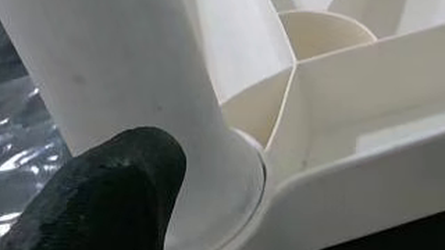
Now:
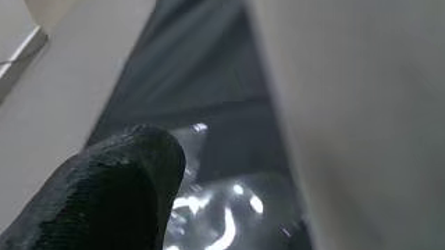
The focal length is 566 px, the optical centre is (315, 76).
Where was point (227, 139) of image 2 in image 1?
hidden
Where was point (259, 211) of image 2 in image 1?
hidden
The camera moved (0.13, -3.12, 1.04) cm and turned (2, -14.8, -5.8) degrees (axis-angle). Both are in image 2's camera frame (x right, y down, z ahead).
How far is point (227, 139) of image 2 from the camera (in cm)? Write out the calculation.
Match in image 1: hidden, so can't triangulate
Depth ≈ 29.8 cm
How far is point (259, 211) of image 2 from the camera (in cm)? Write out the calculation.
Match in image 1: hidden, so can't triangulate
Depth ≈ 24.5 cm
